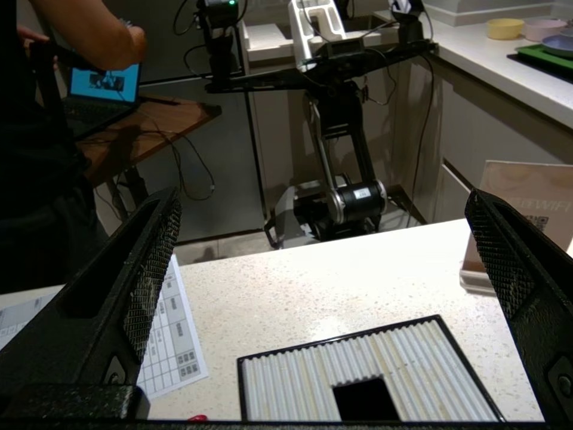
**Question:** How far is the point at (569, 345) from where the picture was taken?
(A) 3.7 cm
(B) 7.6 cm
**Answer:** B

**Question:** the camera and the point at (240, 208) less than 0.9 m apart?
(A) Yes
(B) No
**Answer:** B

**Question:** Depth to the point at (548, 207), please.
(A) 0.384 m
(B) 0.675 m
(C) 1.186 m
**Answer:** A

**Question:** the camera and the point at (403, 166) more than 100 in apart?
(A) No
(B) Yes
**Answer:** A

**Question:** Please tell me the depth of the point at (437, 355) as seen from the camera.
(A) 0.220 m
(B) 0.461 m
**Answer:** A

